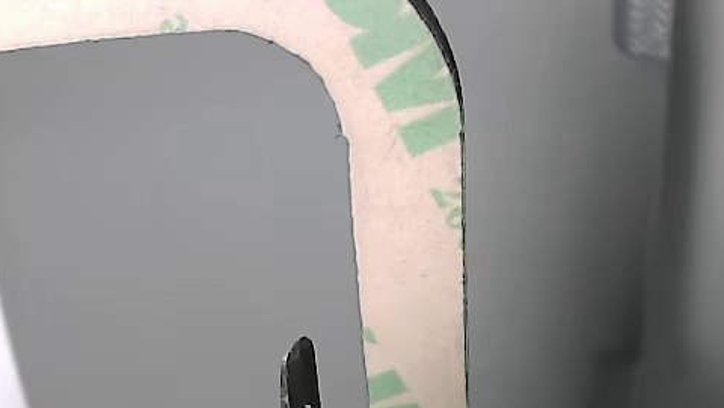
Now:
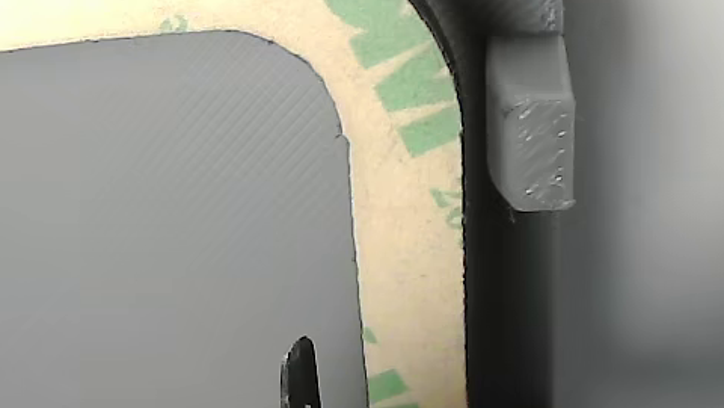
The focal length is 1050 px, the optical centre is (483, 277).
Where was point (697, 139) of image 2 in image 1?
out of view
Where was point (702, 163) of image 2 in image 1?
out of view
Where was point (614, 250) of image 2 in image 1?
[711, 152]
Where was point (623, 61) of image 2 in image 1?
out of view
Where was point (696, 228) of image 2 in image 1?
out of view
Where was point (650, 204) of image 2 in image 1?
out of view
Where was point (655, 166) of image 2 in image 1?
out of view
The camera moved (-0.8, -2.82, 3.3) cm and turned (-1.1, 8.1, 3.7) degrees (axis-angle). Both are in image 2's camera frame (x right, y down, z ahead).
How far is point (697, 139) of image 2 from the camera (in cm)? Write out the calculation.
Same point in image 1: out of view, so can't triangulate
Depth by eye ≈ 17.7 cm
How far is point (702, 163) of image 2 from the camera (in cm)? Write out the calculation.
Same point in image 1: out of view, so can't triangulate
Depth by eye ≈ 18.0 cm
